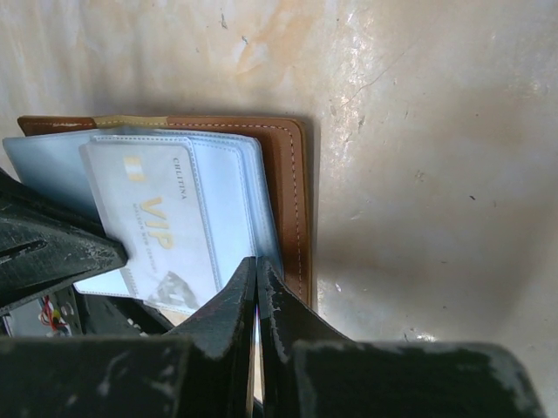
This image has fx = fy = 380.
<question>Is it the case that pixel <393, 178> is closer to the camera than pixel <272, 180>?
Options: Yes | No</question>
<answer>Yes</answer>
<question>How far off is pixel <32, 180> from whoever took this picture?
Options: 14.1in | 7.1in</question>
<answer>7.1in</answer>
<question>How do pixel <64, 258> and pixel <523, 175> compare, which is closer to the camera?
Options: pixel <523, 175> | pixel <64, 258></question>
<answer>pixel <523, 175></answer>
<question>Find the distance between pixel <42, 286> and the camera.
Options: 7.0in | 4.0in | 2.3in | 1.3in</question>
<answer>7.0in</answer>
<question>Estimate depth: pixel <154, 236>.
Options: 4.3in | 2.8in | 6.7in | 10.5in</question>
<answer>6.7in</answer>
<question>Pixel <64, 258> to pixel <272, 180>, how far?
Options: 2.5in | 4.4in</question>
<answer>4.4in</answer>
